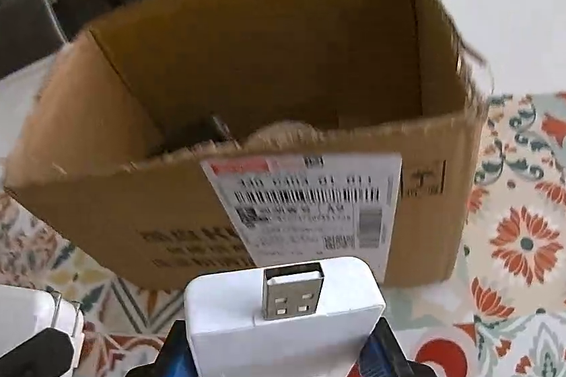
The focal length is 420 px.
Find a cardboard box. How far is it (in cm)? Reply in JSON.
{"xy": [348, 46], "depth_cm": 26.0}
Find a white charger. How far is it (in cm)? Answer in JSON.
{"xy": [278, 337], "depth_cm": 9.7}
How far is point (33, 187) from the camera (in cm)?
18.1
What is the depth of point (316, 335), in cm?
10.0
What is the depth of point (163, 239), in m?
0.219
